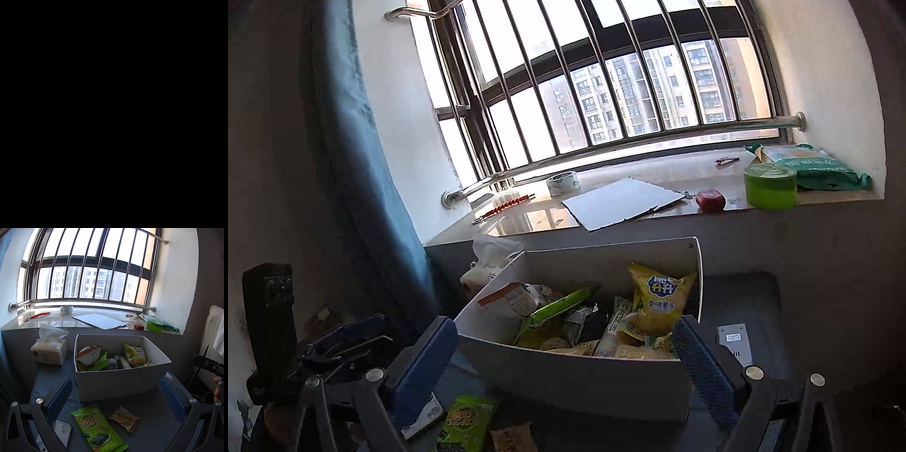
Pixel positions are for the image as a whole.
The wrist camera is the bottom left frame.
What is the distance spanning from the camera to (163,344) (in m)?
0.648

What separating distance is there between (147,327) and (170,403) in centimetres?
57.1

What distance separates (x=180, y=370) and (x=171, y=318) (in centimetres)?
53.9

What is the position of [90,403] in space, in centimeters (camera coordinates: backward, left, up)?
(-25.5, 6.4, -17.8)

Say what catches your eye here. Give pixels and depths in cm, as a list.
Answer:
- green seaweed packet [97, 428]: 18.2 cm
- small tan biscuit packet [124, 418]: 21.0 cm
- tissue pack [49, 348]: 34.0 cm
- cardboard sheet [99, 321]: 56.5 cm
- white cardboard box [118, 381]: 25.1 cm
- yellow chip bag [134, 354]: 40.1 cm

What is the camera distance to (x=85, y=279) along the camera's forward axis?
750mm

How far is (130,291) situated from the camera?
0.894 m

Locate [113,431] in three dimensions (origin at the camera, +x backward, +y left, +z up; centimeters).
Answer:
(-17.5, 0.0, -21.0)

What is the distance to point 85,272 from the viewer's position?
729 millimetres

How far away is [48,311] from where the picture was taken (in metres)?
0.689

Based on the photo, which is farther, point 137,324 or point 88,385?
point 137,324

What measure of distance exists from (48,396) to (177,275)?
3.433 feet

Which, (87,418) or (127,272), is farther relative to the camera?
(127,272)

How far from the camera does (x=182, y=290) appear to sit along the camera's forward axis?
2.089ft

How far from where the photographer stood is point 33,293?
2.171 feet

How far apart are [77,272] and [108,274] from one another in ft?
0.850

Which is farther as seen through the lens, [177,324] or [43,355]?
[177,324]

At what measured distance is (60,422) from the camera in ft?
0.569
